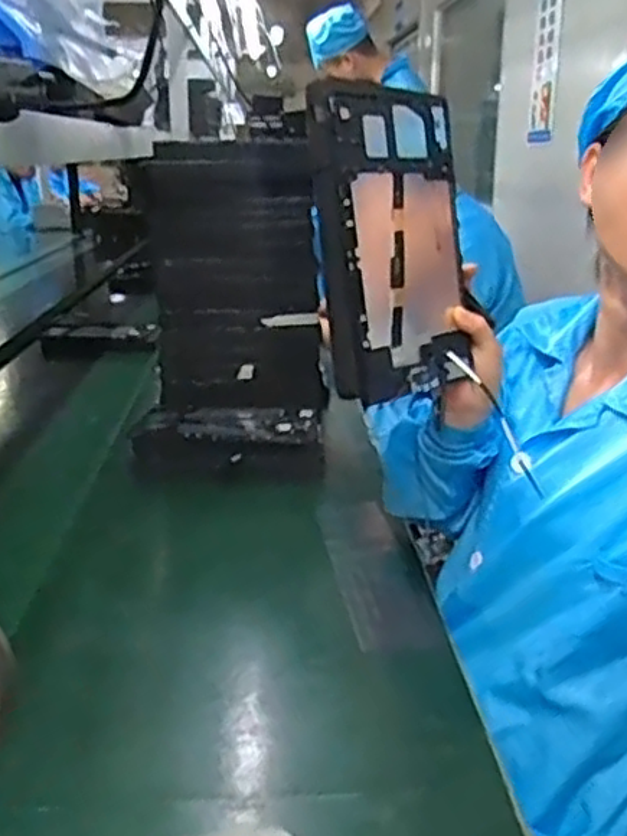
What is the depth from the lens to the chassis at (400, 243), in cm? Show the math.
Edge pixels: (367, 82), (400, 397)
True span across the view ≈ 26.1 cm
Apparent span = sqrt((400 - 367)^2 + (397 - 82)^2) = 317 px
Focal length ≈ 850 px
Distance = focal length * true span / apparent span = 850 * 26.1 / 317 = 70.0 cm
